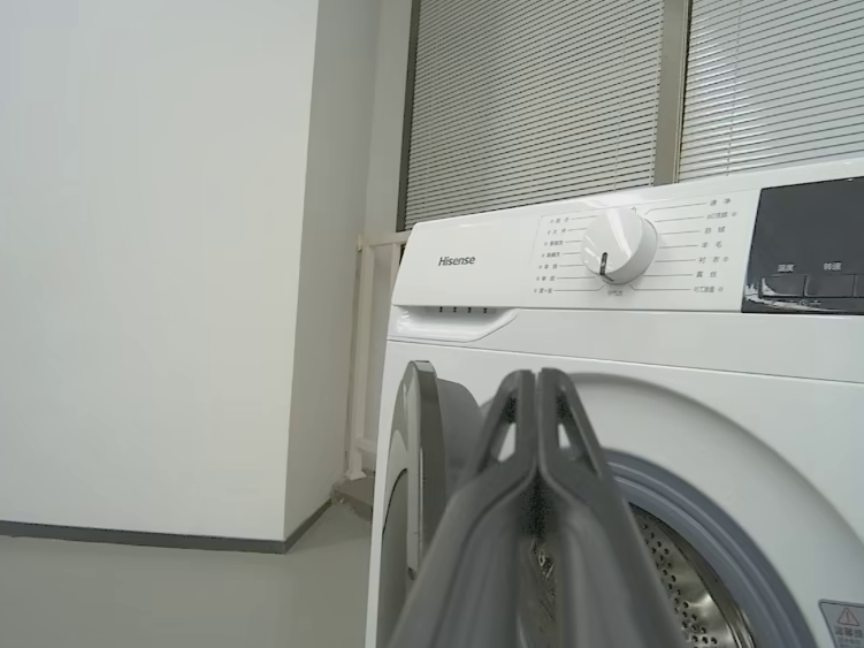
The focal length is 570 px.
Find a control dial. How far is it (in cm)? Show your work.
Pixel: (618, 245)
Opposite edges: (596, 273), (640, 217)
Span in the image = sqrt((640 - 596)^2 + (273 - 217)^2) = 71 px
Physical span ≈ 5.1 cm
Depth = focal length * physical span / span in the image = 570 * 5.1 / 71 = 40.9 cm
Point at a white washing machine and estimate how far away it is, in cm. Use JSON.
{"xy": [818, 374], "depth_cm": 31.2}
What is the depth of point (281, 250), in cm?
147.2
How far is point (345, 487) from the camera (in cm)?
196.3
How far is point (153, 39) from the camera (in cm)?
144.0
